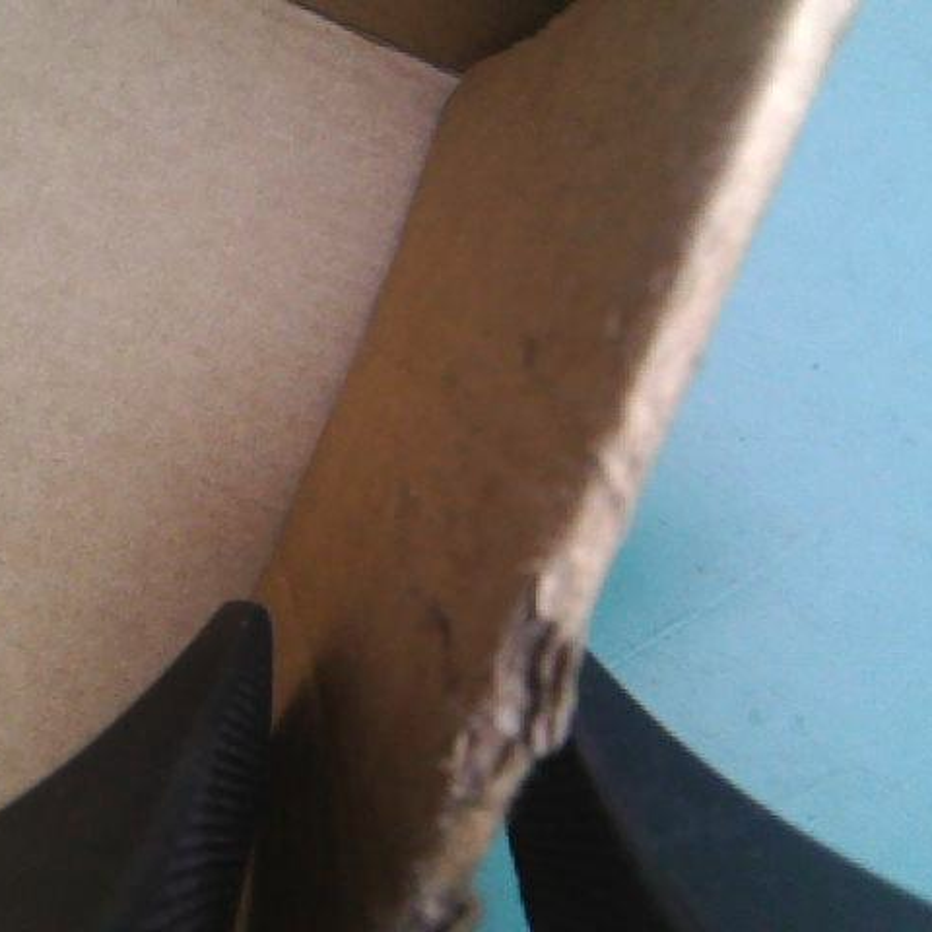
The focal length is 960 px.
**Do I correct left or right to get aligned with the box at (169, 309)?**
left

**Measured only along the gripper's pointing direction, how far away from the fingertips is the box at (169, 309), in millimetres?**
51 mm

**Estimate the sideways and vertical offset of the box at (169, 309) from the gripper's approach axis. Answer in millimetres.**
left by 36 mm, up by 35 mm

